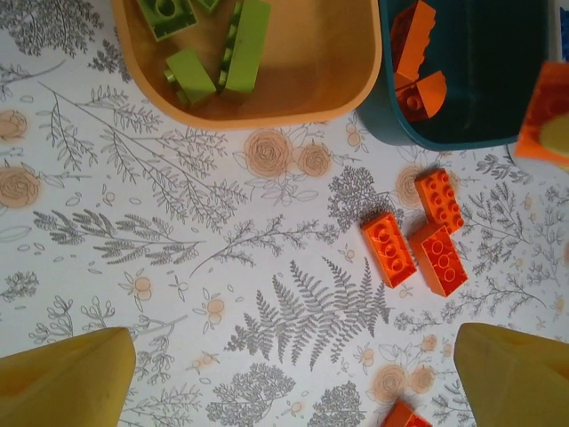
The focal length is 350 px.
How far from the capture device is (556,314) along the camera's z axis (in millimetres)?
418

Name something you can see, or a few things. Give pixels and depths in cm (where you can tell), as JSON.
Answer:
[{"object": "orange bowl", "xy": [267, 110]}, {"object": "floral worktop", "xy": [178, 230], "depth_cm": 26.1}, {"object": "lime green bricks", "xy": [244, 44], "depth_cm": 23.3}]

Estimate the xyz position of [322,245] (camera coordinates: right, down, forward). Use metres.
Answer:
(0.030, 0.027, 0.303)

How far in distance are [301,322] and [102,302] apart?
0.519 ft

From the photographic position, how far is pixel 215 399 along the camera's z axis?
11.03 inches

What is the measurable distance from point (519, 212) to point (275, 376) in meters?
0.318

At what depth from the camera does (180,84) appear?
223mm

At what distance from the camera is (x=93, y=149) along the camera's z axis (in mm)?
238

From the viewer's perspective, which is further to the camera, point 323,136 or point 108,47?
point 323,136

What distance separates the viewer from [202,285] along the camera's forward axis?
0.270 meters

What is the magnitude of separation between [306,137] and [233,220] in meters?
0.092

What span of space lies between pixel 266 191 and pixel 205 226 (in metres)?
0.055

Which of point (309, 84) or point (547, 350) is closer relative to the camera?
point (547, 350)

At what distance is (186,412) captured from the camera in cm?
27.3

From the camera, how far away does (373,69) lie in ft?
0.763

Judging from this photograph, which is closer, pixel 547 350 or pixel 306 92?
pixel 547 350

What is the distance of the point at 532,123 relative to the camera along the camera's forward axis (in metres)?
0.213

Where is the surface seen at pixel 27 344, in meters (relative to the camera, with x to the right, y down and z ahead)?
(-0.177, 0.089, 0.233)
